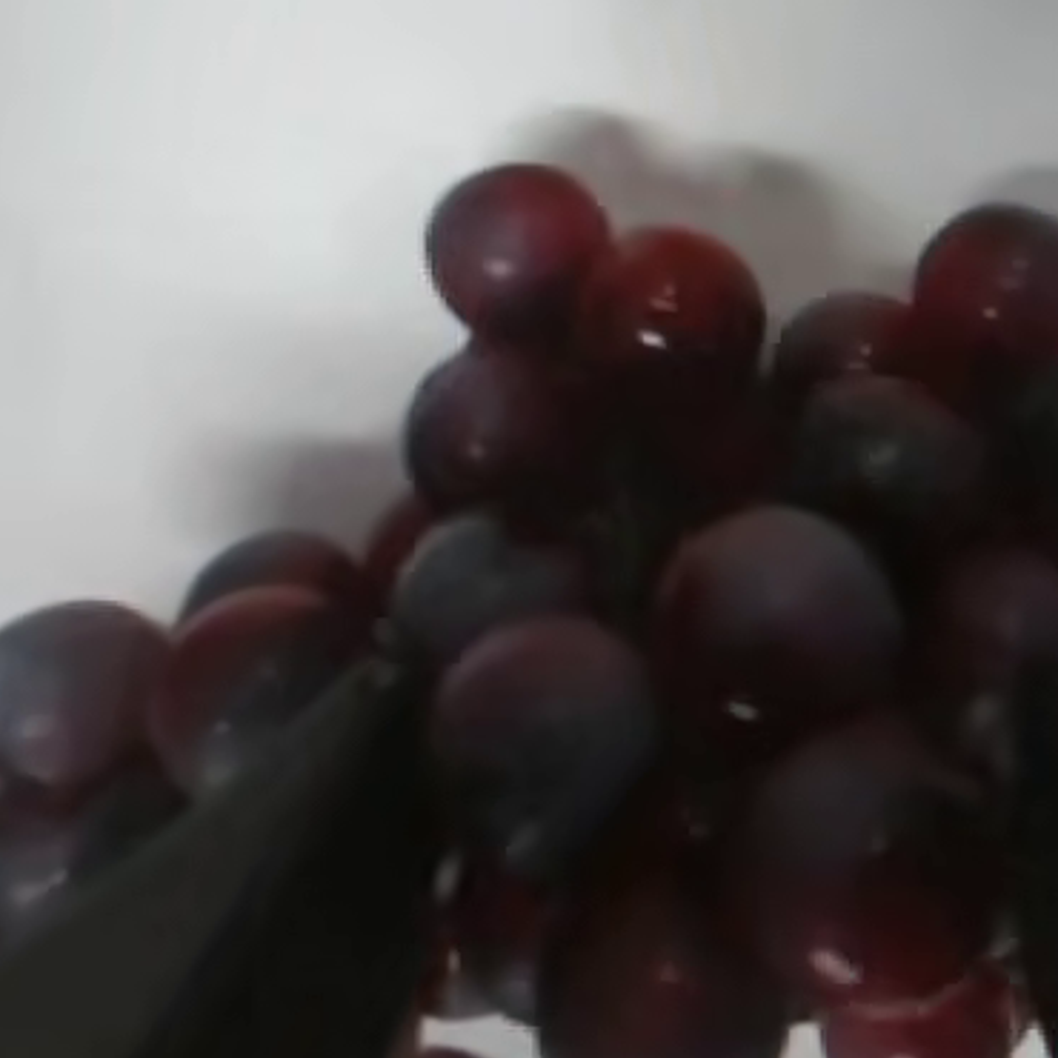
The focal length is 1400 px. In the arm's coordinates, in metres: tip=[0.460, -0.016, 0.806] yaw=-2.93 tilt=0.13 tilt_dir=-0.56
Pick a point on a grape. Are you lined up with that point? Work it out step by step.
Grape: pixel (719, 553)
Spot straight below the gripper: (722, 774)
Error right in the picture: about -0.001 m
Error up in the picture: about 0.021 m
Picture right, in the arm's axes = (cos(yaw), sin(yaw)) = (cos(-2.93), sin(-2.93)) = (-0.978, -0.210)
Picture up, in the arm's axes = (-sin(yaw), cos(yaw)) = (0.210, -0.978)
Move = error right * picture right + error up * picture up = -0.001 * (-0.978, -0.210) + 0.021 * (0.210, -0.978) = (0.005, -0.020) m
New position = tip + move = (0.460, -0.016) + (0.005, -0.020) = (0.465, -0.036) m
Length of the move = sqrt(0.005^2 + (-0.020)^2) = 0.021 m
Lined up (within 0.02 m)? 0.021 >= 0.02, so no
